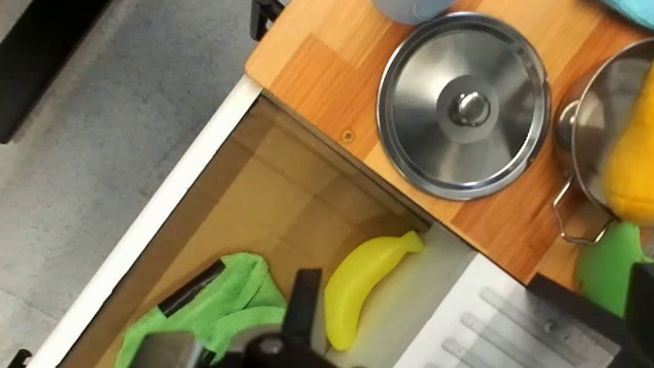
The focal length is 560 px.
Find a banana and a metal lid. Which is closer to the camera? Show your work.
Banana: pixel (374, 257), depth: about 38.3 cm
Metal lid: pixel (462, 103), depth: about 29.7 cm
Depths: 29.7 < 38.3
Closer: metal lid
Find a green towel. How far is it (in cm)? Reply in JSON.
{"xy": [239, 303], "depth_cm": 36.9}
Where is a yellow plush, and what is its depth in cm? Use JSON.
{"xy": [652, 160], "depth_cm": 28.1}
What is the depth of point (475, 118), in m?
0.30
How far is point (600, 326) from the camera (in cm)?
26.8
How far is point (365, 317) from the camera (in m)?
0.39
